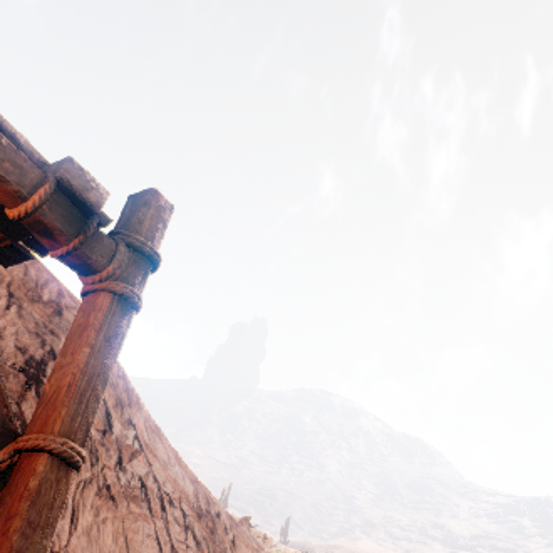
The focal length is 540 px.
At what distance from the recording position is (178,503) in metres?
6.64

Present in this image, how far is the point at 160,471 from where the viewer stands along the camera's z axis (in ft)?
22.2

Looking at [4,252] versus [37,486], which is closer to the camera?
[37,486]

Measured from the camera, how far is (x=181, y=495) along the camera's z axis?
681 centimetres

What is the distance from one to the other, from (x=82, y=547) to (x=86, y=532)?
0.65 ft

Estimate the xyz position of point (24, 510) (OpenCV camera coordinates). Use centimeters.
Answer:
(-109, 103, 234)

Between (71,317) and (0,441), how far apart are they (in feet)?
17.5

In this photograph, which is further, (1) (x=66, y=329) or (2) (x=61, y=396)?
(1) (x=66, y=329)

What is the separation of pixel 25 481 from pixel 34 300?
5.25 m

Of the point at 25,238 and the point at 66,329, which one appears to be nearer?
the point at 25,238

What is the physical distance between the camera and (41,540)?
7.76 ft

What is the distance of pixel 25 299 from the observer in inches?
280

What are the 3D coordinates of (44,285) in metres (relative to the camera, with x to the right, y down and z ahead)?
(-3.23, 0.18, 7.75)

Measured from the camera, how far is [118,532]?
5581mm

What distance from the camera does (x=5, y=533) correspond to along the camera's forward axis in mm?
2297

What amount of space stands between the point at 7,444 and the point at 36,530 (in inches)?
16.9

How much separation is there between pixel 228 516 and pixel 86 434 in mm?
5898

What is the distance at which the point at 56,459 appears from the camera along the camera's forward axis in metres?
2.49

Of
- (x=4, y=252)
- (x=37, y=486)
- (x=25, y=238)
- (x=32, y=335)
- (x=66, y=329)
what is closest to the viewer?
(x=37, y=486)

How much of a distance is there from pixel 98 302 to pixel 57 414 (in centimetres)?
63

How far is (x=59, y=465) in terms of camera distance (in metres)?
2.50

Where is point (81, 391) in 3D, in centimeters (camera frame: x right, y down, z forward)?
(-95, 58, 267)

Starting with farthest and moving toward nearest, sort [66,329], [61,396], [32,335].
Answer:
[66,329]
[32,335]
[61,396]
